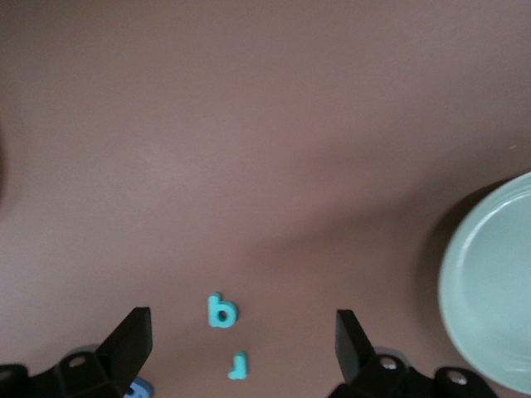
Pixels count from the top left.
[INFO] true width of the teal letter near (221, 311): 0.027m
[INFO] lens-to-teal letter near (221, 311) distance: 0.308m
